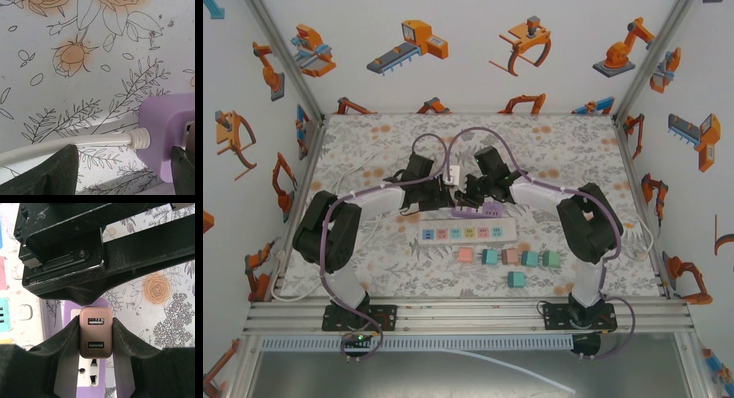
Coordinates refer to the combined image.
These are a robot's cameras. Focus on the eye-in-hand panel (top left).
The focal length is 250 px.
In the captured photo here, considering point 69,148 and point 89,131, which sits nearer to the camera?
point 69,148

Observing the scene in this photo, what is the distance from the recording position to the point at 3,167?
0.15 metres

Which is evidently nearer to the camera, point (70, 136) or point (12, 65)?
point (12, 65)

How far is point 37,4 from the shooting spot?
5.16 inches

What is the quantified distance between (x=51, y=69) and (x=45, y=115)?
0.03 metres

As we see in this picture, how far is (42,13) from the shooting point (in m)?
0.13

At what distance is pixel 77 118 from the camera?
0.15 metres

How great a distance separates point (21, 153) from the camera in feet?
0.48

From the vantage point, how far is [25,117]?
5.64 inches

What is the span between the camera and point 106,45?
148 mm

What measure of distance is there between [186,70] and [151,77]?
28 mm

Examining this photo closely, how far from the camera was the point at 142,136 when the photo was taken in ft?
0.51

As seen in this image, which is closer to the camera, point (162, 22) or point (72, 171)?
point (72, 171)

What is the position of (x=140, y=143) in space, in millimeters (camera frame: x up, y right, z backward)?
(-29, 28, -156)

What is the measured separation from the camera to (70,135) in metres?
0.15

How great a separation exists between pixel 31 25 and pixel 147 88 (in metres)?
0.08

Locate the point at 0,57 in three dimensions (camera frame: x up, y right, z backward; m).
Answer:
(0.020, -0.048, -0.132)

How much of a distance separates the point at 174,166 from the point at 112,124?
0.05 meters

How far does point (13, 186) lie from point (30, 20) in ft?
0.27

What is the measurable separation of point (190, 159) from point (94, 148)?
0.07m

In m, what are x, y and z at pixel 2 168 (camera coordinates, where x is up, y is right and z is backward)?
(-0.041, -0.054, -0.146)
